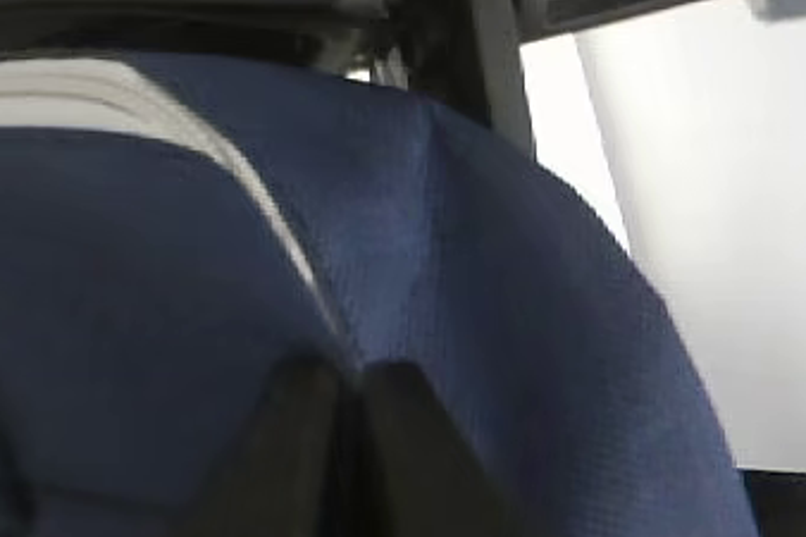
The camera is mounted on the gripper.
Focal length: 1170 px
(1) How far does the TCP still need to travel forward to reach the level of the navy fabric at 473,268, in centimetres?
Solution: 2.1 cm
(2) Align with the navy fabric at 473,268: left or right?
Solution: right
